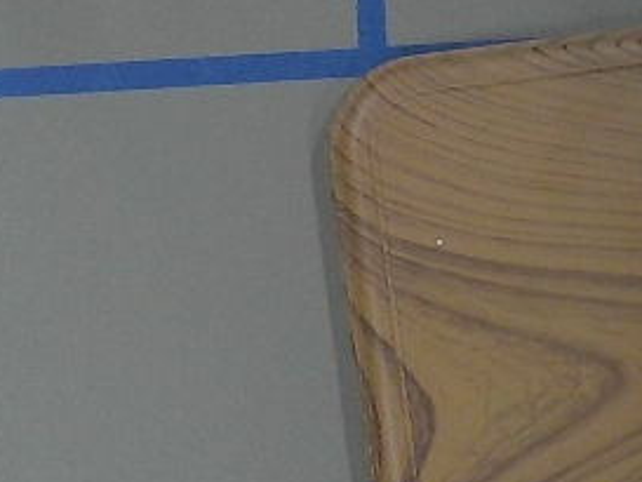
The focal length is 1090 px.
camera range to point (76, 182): 37.4 cm
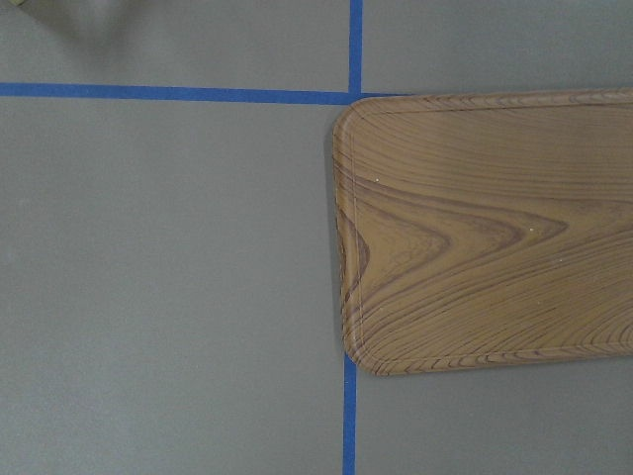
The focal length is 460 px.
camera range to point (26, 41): 34.5 cm
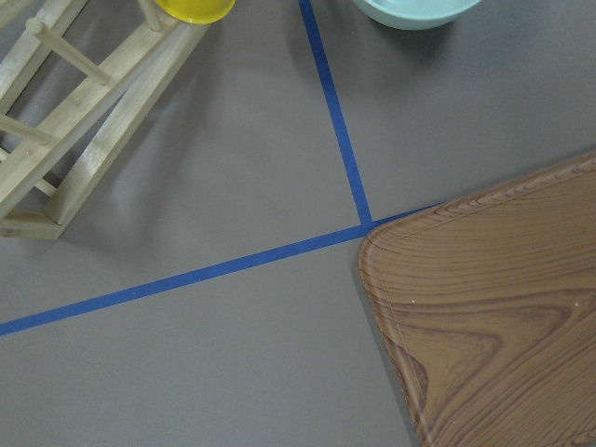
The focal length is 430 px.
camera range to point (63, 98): 37.4 cm
